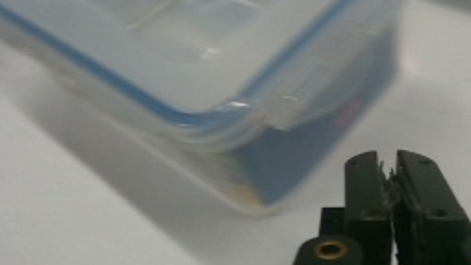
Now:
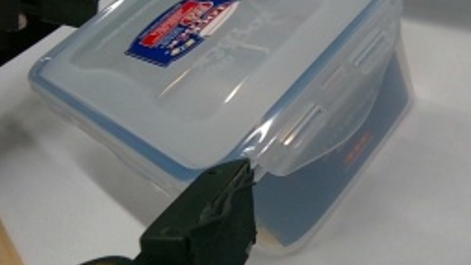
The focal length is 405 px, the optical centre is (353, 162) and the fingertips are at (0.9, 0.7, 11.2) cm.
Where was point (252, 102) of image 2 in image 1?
[250, 49]
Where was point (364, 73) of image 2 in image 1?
[368, 33]
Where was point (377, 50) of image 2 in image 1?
[382, 12]
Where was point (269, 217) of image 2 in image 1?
[257, 174]
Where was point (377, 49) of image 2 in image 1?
[382, 10]
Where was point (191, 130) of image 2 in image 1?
[179, 72]
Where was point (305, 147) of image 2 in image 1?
[304, 103]
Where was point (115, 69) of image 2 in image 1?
out of view
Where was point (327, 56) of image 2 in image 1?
[335, 10]
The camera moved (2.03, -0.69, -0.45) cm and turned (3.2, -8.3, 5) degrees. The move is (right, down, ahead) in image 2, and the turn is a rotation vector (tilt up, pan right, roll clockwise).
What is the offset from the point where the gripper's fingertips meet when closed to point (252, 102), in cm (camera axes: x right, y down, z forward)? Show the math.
Same point in image 1: (250, 49)
Lens distortion: small
With the camera's turn undone = (250, 49) rotated by (-3.2, 8.3, -5) degrees = (304, 82)
Parallax in x = 304 − 252 = 52 px
Pixels from centre = 304 − 353 = -49 px
Depth = (focal length × move right − pixels from centre × move ahead) / parallax = (405 × 2.03 − (-49) × (-0.45)) / 52 = (822.15 − 22.05) / 52 = 800.1 / 52 = 15.4 cm
Right of the camera = (x − centre x) × depth / focal length = (252 − 353) × 15.4 / 405 = -3.8 cm
Down from the camera = (y − centre y) × depth / focal length = (102 − 162) × 15.4 / 405 = -2.3 cm
From the fingertips = (right, down, depth) − fingertips = (-3.8, -2.3, 15.4) − (0.9, 0.7, 11.2) = (-4.7, -3.0, 4.2) cm
If I closed now, would that point be between the fingertips? no
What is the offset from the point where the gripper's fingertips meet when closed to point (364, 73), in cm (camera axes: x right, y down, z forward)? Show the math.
Same point in image 1: (368, 33)
Lens distortion: small
With the camera's turn undone = (368, 33) rotated by (-3.2, 8.3, -5) degrees = (416, 53)
Parallax in x = 416 − 364 = 52 px
Pixels from centre = 416 − 353 = 63 px
Depth = (focal length × move right − pixels from centre × move ahead) / parallax = (405 × 2.03 − 63 × (-0.45)) / 52 = (822.15 − (-28.35)) / 52 = 850.5 / 52 = 16.4 cm
Right of the camera = (x − centre x) × depth / focal length = (364 − 353) × 16.4 / 405 = 0.4 cm
Down from the camera = (y − centre y) × depth / focal length = (73 − 162) × 16.4 / 405 = -3.6 cm
From the fingertips = (right, down, depth) − fingertips = (0.4, -3.6, 16.4) − (0.9, 0.7, 11.2) = (-0.5, -4.3, 5.2) cm
If I closed now, would that point be between the fingertips? no
